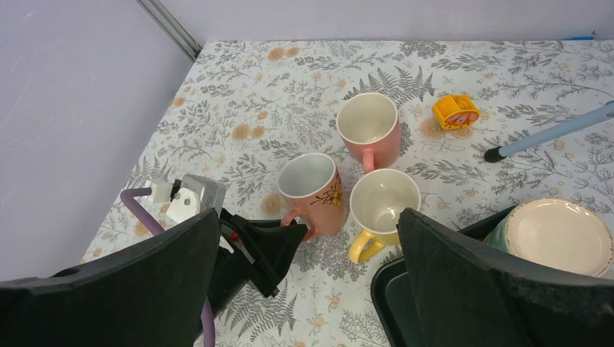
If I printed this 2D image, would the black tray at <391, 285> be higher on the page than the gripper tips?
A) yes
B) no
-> B) no
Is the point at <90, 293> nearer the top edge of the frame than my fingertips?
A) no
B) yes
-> A) no
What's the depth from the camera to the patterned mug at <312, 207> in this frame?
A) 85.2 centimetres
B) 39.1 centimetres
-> B) 39.1 centimetres
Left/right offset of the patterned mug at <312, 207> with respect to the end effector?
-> Right 0.4 centimetres.
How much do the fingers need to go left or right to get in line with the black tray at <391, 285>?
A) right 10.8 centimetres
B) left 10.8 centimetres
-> A) right 10.8 centimetres
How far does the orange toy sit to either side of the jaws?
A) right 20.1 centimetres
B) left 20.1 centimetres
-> A) right 20.1 centimetres
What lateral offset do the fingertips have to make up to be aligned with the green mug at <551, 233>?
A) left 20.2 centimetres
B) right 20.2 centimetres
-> B) right 20.2 centimetres
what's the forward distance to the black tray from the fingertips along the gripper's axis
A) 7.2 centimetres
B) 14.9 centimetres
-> A) 7.2 centimetres
